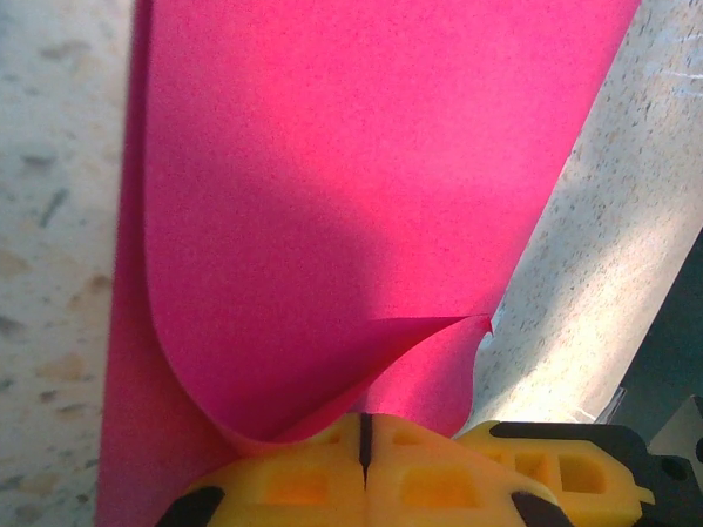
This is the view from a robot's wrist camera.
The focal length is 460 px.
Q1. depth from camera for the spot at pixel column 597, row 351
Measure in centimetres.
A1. 29.2 cm.

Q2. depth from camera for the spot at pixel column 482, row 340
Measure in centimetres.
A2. 12.9 cm.

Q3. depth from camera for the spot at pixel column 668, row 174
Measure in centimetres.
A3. 21.9 cm.

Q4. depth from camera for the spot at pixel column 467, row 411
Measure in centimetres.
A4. 14.2 cm.

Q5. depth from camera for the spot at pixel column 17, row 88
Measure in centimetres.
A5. 3.5 cm.

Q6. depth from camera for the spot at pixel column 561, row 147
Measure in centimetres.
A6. 10.8 cm.

